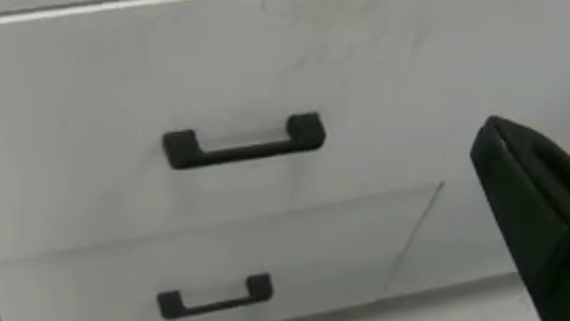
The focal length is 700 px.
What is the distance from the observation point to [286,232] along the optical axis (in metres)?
0.555

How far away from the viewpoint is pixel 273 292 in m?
0.611

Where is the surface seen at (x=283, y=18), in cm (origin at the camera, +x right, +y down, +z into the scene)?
(-0.2, -7.5, 37.4)

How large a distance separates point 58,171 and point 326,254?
279mm

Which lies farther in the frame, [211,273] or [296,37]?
[211,273]

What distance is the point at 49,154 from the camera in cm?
38.7

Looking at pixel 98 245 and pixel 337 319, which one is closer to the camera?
pixel 98 245

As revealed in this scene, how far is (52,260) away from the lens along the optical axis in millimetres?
471

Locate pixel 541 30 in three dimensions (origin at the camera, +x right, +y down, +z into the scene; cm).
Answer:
(15.6, -8.0, 46.7)

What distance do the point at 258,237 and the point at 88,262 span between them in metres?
0.135

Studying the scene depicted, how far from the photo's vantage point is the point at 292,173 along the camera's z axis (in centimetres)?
49.3

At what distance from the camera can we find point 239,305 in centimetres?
60.2

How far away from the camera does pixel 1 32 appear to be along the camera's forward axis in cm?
31.1

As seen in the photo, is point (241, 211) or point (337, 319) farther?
point (337, 319)

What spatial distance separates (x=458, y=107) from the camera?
50.1 cm

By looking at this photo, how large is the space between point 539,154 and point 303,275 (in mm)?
512

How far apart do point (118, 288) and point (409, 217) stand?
0.824ft

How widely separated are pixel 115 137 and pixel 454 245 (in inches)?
15.46

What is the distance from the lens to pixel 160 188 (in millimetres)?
451

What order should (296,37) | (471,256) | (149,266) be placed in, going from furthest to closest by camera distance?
(471,256)
(149,266)
(296,37)

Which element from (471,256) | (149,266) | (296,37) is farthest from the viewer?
(471,256)

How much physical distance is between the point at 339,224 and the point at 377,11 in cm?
22.3

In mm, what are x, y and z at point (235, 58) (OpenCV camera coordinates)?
(-29, -56, 385)
